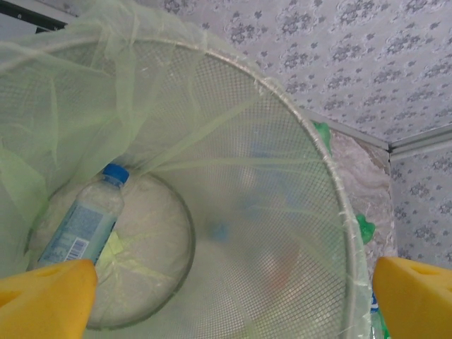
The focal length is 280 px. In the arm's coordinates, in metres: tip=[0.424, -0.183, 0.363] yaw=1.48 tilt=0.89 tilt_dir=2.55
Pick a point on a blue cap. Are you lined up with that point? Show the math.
Blue cap: at (115, 173)
Where the gripper would land if lowered straight down: (106, 260)
Gap right in the image ≈ -0.008 m (measured parallel to the ground, though from here the point appears right of the landing spot)
Gap up in the image ≈ 0.112 m
Image right, in the arm's axes = (cos(yaw), sin(yaw)) = (cos(1.48), sin(1.48)) = (0.091, 0.996)
Image up, in the arm's axes = (-sin(yaw), cos(yaw)) = (-0.996, 0.091)
Move = gap right × image right + gap up × image up = -0.008 × (0.091, 0.996) + 0.112 × (-0.996, 0.091) = (-0.112, 0.002) m
Target = tip + move = (0.424, -0.183) + (-0.112, 0.002) = (0.312, -0.181) m
Distance to move = √((-0.112)² + 0.002²) = 0.112 m
Lined up (within 0.02 m)? 0.112 ≥ 0.02, so no
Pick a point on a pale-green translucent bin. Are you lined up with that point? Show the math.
Pale-green translucent bin: at (332, 183)
Where the gripper would land if lowered straight down: (106, 260)
Gap right in the image ≈ 0.124 m
Gap up in the image ≈ 0.060 m
Image right, in the arm's axes = (cos(yaw), sin(yaw)) = (cos(1.48), sin(1.48)) = (0.091, 0.996)
Image up, in the arm's axes = (-sin(yaw), cos(yaw)) = (-0.996, 0.091)
Move = gap right × image right + gap up × image up = 0.124 × (0.091, 0.996) + 0.060 × (-0.996, 0.091) = (-0.048, 0.129) m
Target = tip + move = (0.424, -0.183) + (-0.048, 0.129) = (0.376, -0.054) m
Distance to move = √((-0.048)² + 0.129²) = 0.138 m
Lined up (within 0.02 m)? 0.138 ≥ 0.02, so no
